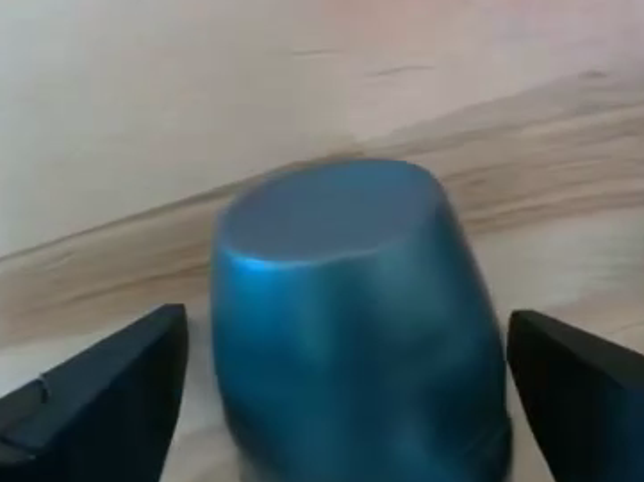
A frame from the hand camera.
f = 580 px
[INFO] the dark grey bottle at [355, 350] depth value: 9 cm.
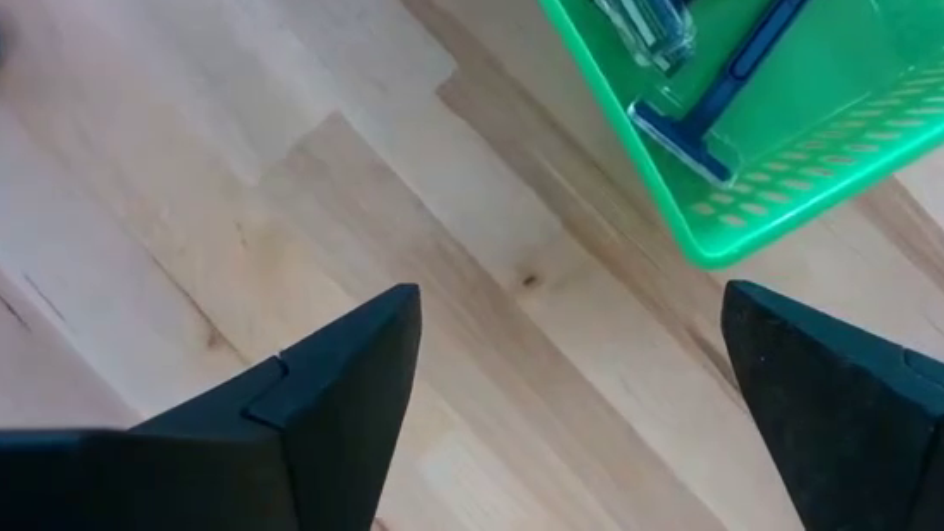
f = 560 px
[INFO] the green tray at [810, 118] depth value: 20 cm.
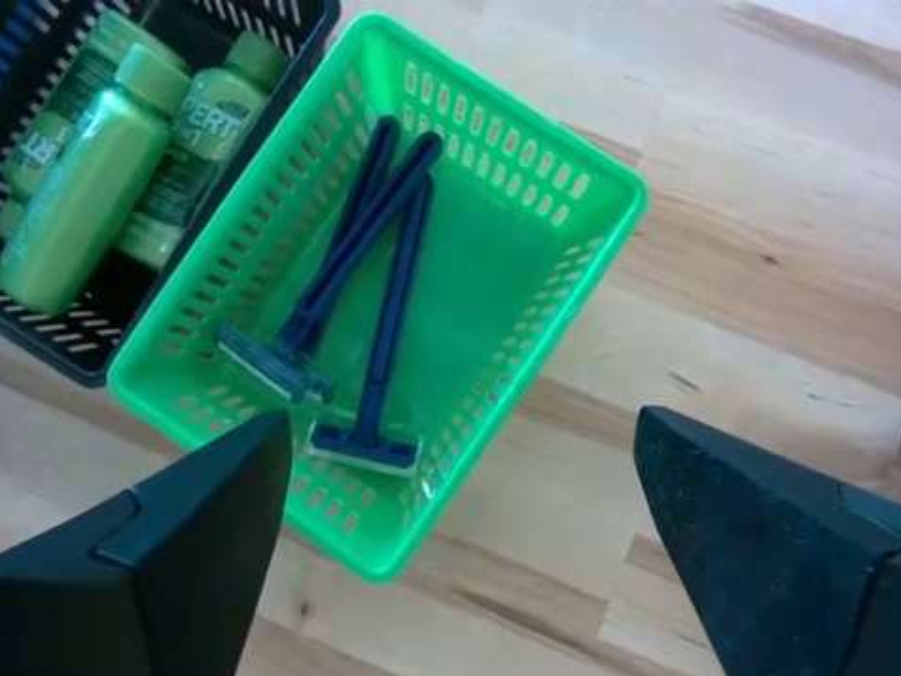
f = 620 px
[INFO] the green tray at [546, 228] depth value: 25 cm.
